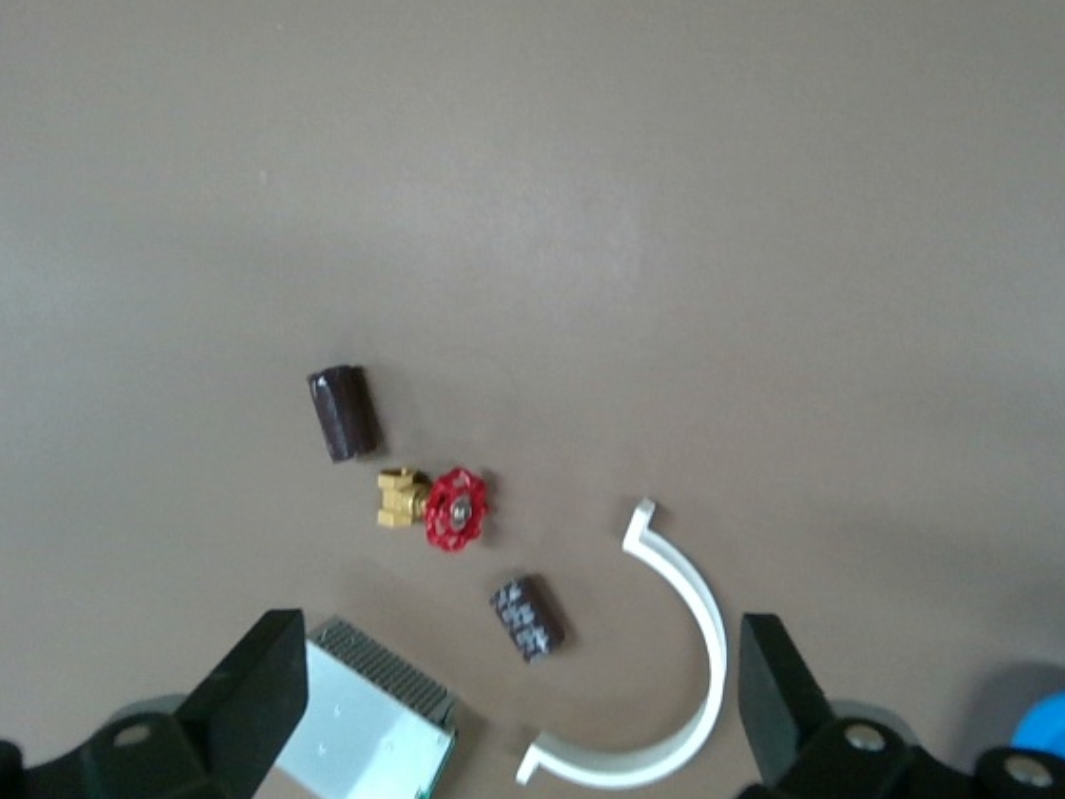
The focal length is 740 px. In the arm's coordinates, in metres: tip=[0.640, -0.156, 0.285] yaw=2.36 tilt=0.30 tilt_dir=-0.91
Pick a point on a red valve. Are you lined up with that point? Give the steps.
Red valve: pixel (455, 508)
Going straight down, the gripper lands at: (693, 452)
Gap right in the picture ≈ -0.139 m
Gap up in the picture ≈ -0.033 m
Picture right, in the arm's axes = (cos(yaw), sin(yaw)) = (cos(2.36), sin(2.36)) = (-0.710, 0.704)
Picture up, in the arm's axes = (-sin(yaw), cos(yaw)) = (-0.704, -0.710)
Move = gap right · picture right + gap up · picture up = -0.139 · (-0.710, 0.704) + (-0.033) · (-0.704, -0.710) = (0.122, -0.074) m
New position = tip + move = (0.640, -0.156) + (0.122, -0.074) = (0.762, -0.230) m
Distance to move = √(0.122² + (-0.074)²) = 0.143 m
Lined up (within 0.02 m)? 0.143 ≥ 0.02, so no
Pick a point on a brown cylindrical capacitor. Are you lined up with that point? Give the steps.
Brown cylindrical capacitor: pixel (337, 389)
Going straight down, the gripper lands at: (693, 452)
Gap right in the picture ≈ -0.229 m
Gap up in the picture ≈ 0.039 m
Picture right, in the arm's axes = (cos(yaw), sin(yaw)) = (cos(2.36), sin(2.36)) = (-0.710, 0.704)
Picture up, in the arm's axes = (-sin(yaw), cos(yaw)) = (-0.704, -0.710)
Move = gap right · picture right + gap up · picture up = -0.229 · (-0.710, 0.704) + 0.039 · (-0.704, -0.710) = (0.135, -0.189) m
New position = tip + move = (0.640, -0.156) + (0.135, -0.189) = (0.775, -0.345) m
Distance to move = √(0.135² + (-0.189)²) = 0.232 m
Lined up (within 0.02 m)? 0.232 ≥ 0.02, so no
